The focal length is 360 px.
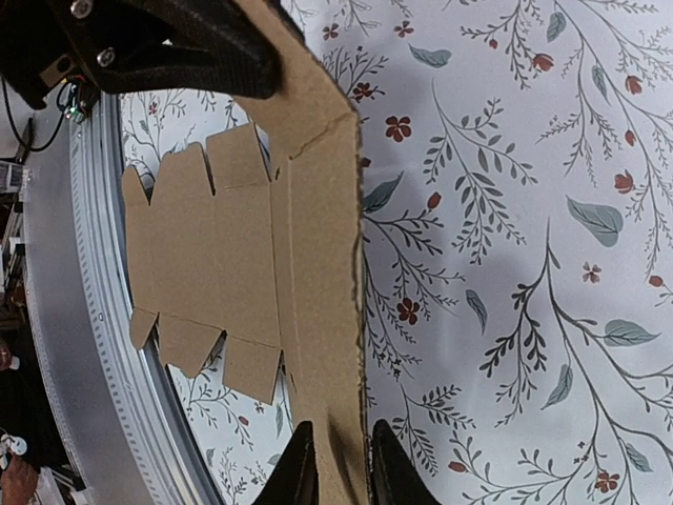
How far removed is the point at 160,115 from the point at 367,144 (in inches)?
9.32

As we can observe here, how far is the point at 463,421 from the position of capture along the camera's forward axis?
7.11 inches

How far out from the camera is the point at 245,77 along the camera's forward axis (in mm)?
71

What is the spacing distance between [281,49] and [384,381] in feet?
0.615

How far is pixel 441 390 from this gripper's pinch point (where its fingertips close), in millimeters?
113

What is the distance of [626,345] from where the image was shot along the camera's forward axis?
0.454 ft

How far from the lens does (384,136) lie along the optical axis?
203 mm

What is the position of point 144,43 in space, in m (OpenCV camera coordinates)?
(-0.063, -0.067, 0.091)

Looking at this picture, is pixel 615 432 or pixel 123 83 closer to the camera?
pixel 123 83

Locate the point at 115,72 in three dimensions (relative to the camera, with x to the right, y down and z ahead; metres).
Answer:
(-0.071, -0.057, 0.090)

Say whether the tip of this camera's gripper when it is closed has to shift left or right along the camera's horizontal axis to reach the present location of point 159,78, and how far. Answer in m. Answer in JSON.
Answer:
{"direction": "left", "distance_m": 0.054}

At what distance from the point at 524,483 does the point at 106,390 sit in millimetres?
480

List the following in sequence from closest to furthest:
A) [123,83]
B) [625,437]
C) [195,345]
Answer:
1. [123,83]
2. [625,437]
3. [195,345]

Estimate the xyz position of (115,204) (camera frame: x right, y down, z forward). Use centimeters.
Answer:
(-26.1, -5.4, 36.2)

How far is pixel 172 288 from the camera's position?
28.4cm

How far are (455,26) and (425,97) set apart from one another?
2.03 inches

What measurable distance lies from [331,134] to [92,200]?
0.461 m

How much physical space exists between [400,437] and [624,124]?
22.0 centimetres

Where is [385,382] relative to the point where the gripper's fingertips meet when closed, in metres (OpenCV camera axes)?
(0.027, 0.026, 0.111)

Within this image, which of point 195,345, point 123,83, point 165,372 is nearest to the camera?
point 123,83

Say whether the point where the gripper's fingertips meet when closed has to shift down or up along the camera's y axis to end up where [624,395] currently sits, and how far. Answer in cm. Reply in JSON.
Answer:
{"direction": "down", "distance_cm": 2.3}

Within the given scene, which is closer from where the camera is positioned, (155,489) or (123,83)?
(123,83)

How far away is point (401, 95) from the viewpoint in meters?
0.197

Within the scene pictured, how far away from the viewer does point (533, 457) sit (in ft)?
0.522

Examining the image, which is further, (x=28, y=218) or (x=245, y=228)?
(x=28, y=218)

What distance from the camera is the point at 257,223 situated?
228 millimetres

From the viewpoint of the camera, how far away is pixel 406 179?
19.7 centimetres
